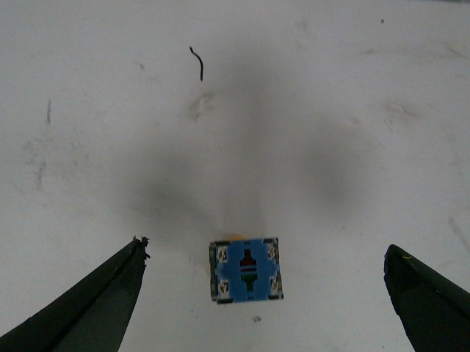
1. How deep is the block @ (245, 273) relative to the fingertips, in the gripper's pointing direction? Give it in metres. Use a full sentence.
Looking down the gripper's axis, the fingertips are behind the block @ (245, 273) by 0.021 metres.
